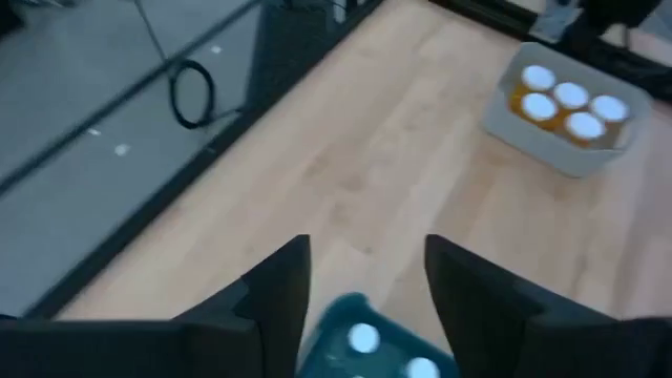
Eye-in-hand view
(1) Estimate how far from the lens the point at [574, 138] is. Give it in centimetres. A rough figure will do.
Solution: around 47 cm
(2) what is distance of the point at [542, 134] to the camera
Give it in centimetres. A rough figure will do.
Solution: around 47 cm
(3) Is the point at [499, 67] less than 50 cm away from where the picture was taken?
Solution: no
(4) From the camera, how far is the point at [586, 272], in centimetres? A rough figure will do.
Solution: around 44 cm
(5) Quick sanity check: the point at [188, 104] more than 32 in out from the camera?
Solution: yes
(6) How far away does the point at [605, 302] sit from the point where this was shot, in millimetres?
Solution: around 420 mm
